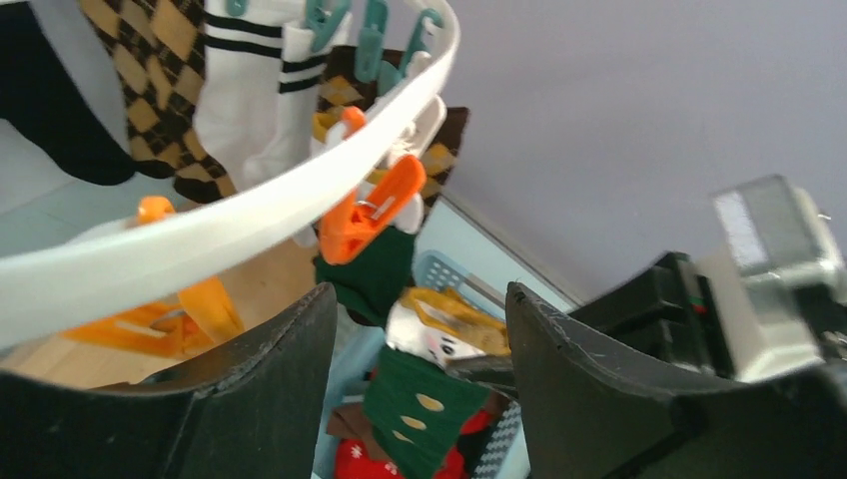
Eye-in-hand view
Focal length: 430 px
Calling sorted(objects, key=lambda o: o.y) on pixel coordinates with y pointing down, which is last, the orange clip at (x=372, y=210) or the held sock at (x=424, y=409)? the held sock
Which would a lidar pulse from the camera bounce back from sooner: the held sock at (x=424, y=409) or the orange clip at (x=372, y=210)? the orange clip
